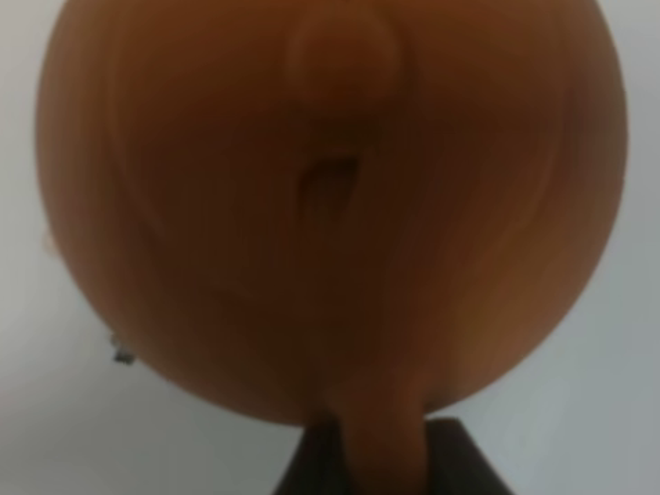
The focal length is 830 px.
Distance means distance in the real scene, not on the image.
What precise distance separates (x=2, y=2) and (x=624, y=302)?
0.914ft

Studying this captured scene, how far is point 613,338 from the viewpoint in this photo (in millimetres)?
361

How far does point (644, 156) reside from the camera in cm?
35.7

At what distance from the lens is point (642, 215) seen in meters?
0.362

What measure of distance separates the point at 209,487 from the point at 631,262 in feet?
0.708

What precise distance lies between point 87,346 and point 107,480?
0.037 metres

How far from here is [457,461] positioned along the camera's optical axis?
0.332 feet

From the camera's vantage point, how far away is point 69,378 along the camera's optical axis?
207 millimetres

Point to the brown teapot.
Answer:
(334,163)

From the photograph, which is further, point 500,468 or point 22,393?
point 500,468

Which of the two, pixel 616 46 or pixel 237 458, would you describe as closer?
pixel 237 458

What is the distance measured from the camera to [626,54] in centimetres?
33.8

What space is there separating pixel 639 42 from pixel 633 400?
15.8 cm

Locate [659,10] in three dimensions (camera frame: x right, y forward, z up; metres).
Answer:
(0.138, 0.350, 0.099)

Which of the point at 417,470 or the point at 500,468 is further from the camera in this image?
the point at 500,468

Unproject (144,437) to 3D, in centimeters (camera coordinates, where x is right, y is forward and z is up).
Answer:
(-4.9, 22.2, -5.0)

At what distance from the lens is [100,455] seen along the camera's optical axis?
21.4 centimetres

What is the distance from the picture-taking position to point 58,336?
20.3 cm
